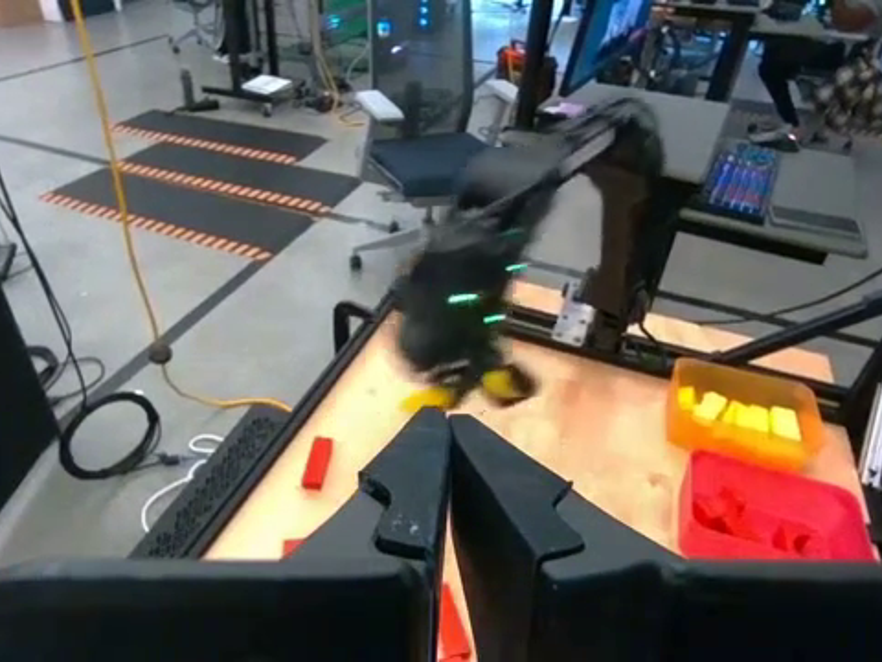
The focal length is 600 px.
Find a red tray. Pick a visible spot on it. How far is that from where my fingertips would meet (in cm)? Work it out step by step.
Where the fingertips would meet: at (455, 442), depth ≈ 11.0 cm
Red tray: at (759, 513), depth ≈ 67.8 cm
Forward = object depth - fingertip depth = 67.8 - 11.0 = 56.8 cm
Right of the fingertips ≈ 40.4 cm
Down from the fingertips ≈ 18.3 cm
Distance = sqrt(forward^2 + right^2 + down^2) = sqrt(56.8^2 + 40.4^2 + 18.3^2) = 72.1 cm
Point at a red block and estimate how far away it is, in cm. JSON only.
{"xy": [324, 444], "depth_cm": 79.7}
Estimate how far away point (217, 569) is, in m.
0.04
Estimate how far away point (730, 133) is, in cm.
166.3
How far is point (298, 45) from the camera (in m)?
5.43
